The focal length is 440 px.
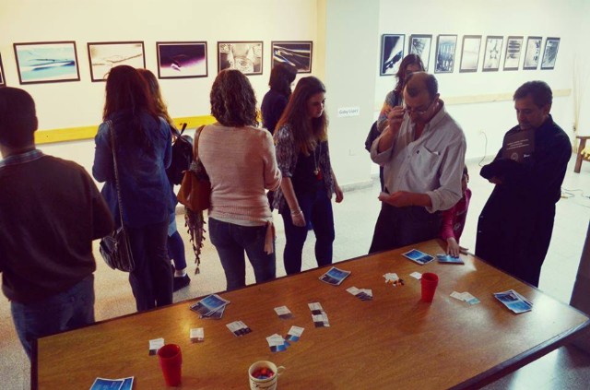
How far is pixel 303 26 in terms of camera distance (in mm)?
4859

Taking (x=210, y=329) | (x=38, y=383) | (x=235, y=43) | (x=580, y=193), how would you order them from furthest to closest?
(x=580, y=193) > (x=235, y=43) > (x=210, y=329) > (x=38, y=383)

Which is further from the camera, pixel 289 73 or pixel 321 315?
pixel 289 73

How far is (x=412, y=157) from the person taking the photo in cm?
222

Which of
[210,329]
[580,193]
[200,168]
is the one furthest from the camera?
[580,193]

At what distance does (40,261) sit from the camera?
5.08 ft

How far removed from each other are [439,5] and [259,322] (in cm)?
554

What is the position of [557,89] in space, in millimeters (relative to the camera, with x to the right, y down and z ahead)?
(4491, -1800, 7605)

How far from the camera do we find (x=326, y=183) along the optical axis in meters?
2.73

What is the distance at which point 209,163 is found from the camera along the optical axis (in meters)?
2.12

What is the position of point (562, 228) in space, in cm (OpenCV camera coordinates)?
(278, 34, 461)

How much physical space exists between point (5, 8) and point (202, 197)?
2.72 metres

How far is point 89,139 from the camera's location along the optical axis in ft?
13.8

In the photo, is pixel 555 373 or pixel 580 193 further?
pixel 580 193

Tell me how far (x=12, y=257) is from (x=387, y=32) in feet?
16.6

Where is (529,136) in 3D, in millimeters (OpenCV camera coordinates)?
(1242, -308, 2352)

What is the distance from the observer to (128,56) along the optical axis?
4098mm

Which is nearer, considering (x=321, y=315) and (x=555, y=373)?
(x=321, y=315)

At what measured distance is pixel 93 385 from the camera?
4.36 ft

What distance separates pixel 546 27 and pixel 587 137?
1.96 metres

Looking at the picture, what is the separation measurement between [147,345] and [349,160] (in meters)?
4.21

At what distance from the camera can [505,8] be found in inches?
255

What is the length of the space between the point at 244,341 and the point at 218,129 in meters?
0.98
